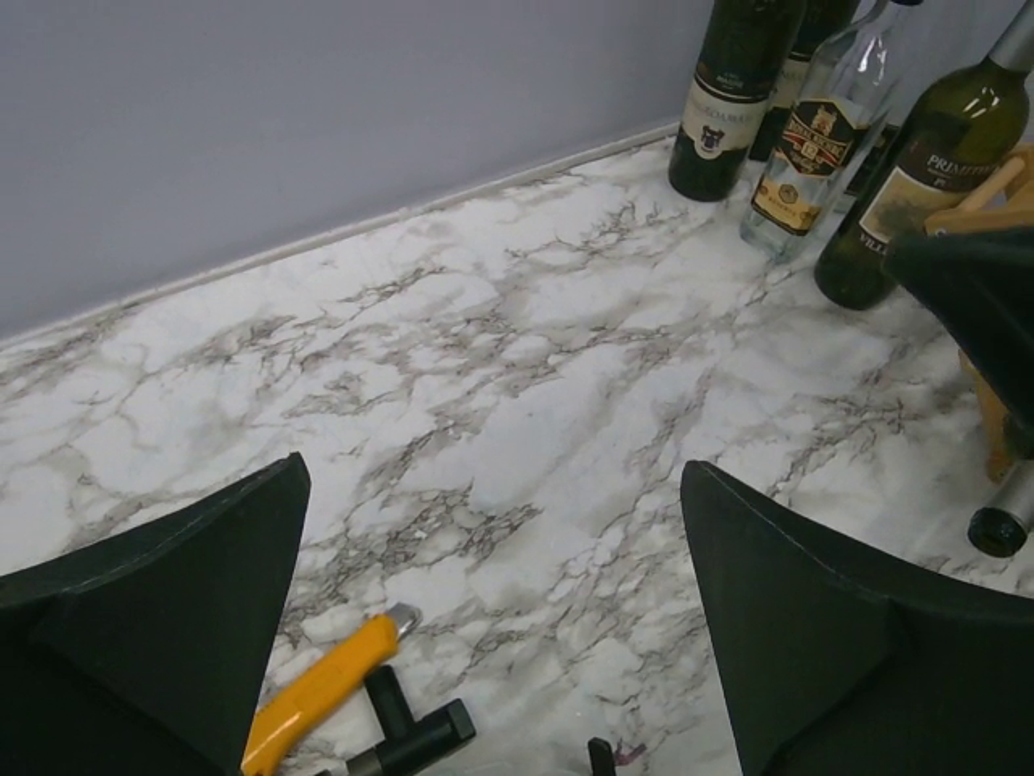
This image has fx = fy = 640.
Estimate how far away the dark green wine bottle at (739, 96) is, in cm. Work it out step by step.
Physical size ≈ 6.6 cm
Edges: (694, 81), (765, 105)
Apparent size = √((765 - 694)² + (105 - 81)²) = 75 px
Depth = focal length · physical size / apparent size = 640 · 6.6 / 75 = 56.3 cm
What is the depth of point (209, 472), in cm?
48.0
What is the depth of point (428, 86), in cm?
55.7
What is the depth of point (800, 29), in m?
0.58
